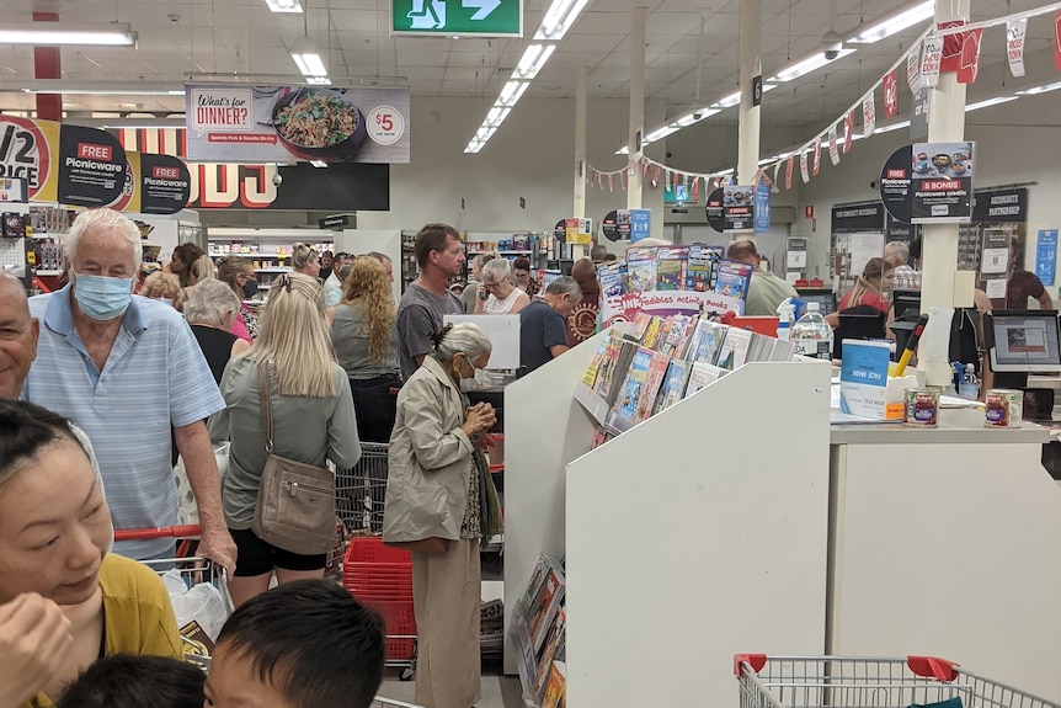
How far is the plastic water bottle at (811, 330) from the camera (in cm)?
301.2
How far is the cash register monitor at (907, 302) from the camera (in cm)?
581.2
